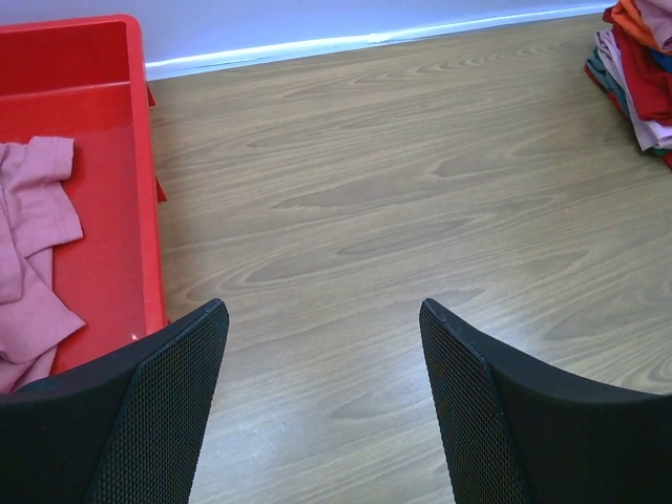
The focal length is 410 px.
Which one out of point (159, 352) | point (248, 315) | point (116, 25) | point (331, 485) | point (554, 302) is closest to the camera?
point (159, 352)

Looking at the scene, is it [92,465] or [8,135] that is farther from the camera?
[8,135]

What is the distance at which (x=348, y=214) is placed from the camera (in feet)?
1.46

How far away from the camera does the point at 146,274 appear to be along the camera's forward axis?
31.2cm

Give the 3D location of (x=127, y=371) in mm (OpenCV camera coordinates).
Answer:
(-43, 23, 84)

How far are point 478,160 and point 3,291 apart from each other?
1.636 ft

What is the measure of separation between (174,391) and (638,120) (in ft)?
1.98

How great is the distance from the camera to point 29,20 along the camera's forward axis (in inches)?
18.31

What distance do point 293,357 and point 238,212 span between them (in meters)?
0.17

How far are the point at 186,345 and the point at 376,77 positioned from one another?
0.53 m

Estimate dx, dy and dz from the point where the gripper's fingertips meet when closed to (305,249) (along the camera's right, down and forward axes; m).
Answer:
(-0.028, -0.027, 0.272)

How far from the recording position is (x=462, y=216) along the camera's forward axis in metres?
0.45

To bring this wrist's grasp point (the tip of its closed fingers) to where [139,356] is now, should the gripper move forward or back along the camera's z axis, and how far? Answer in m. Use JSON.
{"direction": "back", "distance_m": 0.056}

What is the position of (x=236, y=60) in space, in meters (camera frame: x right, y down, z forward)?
(-0.138, -0.267, 0.553)

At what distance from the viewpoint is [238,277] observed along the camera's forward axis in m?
0.40

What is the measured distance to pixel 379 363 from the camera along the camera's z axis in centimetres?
37.1

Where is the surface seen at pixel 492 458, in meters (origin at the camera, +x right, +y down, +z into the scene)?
(0.031, 0.040, 0.081)

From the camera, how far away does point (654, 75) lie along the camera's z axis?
0.48 m

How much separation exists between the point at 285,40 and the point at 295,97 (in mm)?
112

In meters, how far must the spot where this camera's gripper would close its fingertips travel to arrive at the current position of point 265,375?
0.23

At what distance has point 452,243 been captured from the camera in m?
0.44

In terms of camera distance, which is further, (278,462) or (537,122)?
(537,122)

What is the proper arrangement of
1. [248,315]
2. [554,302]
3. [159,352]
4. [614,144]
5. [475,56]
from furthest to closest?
[475,56], [614,144], [554,302], [248,315], [159,352]

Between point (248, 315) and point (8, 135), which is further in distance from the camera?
point (8, 135)

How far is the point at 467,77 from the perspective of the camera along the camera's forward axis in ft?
1.86

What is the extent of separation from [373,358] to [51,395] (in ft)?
1.06

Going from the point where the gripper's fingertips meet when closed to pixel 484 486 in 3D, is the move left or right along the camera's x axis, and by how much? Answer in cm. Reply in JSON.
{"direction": "right", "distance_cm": 3.7}
